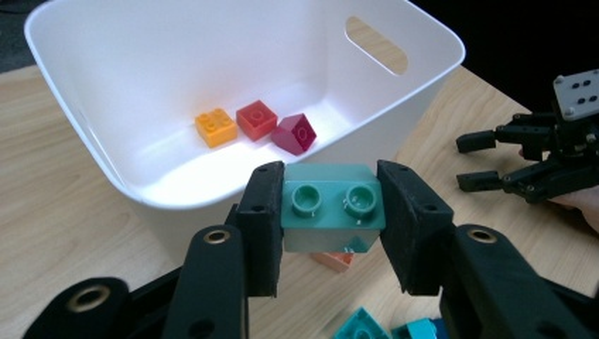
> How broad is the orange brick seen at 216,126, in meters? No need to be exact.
approximately 0.03 m
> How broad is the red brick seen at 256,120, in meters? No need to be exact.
approximately 0.04 m
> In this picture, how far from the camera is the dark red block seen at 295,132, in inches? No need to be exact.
approximately 12 in
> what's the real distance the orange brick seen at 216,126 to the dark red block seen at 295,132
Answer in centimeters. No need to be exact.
approximately 8 cm
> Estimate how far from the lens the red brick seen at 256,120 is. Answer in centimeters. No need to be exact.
approximately 32 cm
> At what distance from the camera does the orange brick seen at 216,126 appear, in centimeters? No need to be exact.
approximately 31 cm
